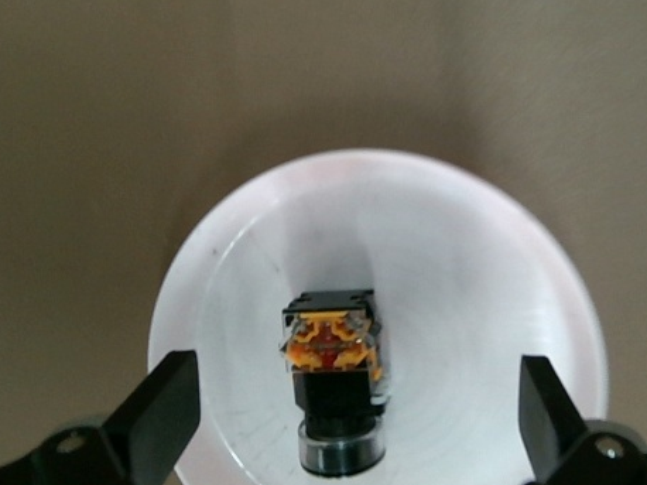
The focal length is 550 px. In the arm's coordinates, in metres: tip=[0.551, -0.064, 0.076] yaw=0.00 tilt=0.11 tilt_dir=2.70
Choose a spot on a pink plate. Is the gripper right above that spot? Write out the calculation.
Pink plate: at (512, 252)
Going straight down, the gripper lands at: (390, 296)
Gap right in the picture ≈ 0.051 m
Gap up in the picture ≈ 0.021 m
Picture right, in the arm's axes = (cos(yaw), sin(yaw)) = (cos(0.00), sin(0.00)) = (1.000, 0.000)
Picture up, in the arm's axes = (-sin(yaw), cos(yaw)) = (0.000, 1.000)
Move = gap right × picture right + gap up × picture up = 0.051 × (1.000, 0.000) + 0.021 × (0.000, 1.000) = (0.051, 0.021) m
New position = tip + move = (0.551, -0.064) + (0.051, 0.021) = (0.602, -0.043) m
Distance to move = √(0.051² + 0.021²) = 0.055 m
Lined up (within 0.02 m)? 0.055 ≥ 0.02, so no
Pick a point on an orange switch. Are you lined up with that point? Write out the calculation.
Orange switch: at (334, 372)
Going straight down, the gripper lands at: (390, 296)
Gap right in the picture ≈ -0.019 m
Gap up in the picture ≈ -0.022 m
Picture right, in the arm's axes = (cos(yaw), sin(yaw)) = (cos(0.00), sin(0.00)) = (1.000, 0.000)
Picture up, in the arm's axes = (-sin(yaw), cos(yaw)) = (0.000, 1.000)
Move = gap right × picture right + gap up × picture up = -0.019 × (1.000, 0.000) + (-0.022) × (0.000, 1.000) = (-0.019, -0.022) m
New position = tip + move = (0.551, -0.064) + (-0.019, -0.022) = (0.532, -0.086) m
Distance to move = √((-0.019)² + (-0.022)²) = 0.029 m
Lined up (within 0.02 m)? 0.029 ≥ 0.02, so no
